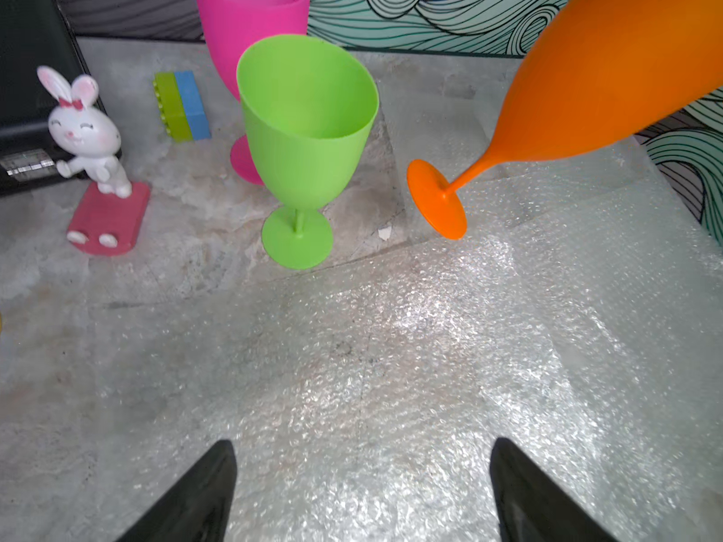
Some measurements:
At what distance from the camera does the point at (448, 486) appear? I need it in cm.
about 25.8 cm
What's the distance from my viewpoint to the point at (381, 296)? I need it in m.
about 0.315 m
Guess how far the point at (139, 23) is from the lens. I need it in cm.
about 39.0 cm
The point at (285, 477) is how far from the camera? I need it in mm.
about 235 mm
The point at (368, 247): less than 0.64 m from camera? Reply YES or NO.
YES
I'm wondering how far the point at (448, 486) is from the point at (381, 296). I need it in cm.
about 16.9 cm
